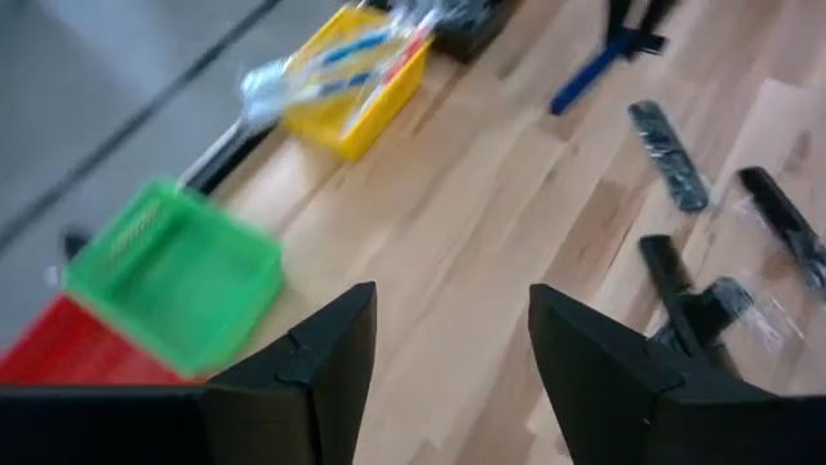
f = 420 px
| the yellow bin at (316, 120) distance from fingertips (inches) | 14.0 |
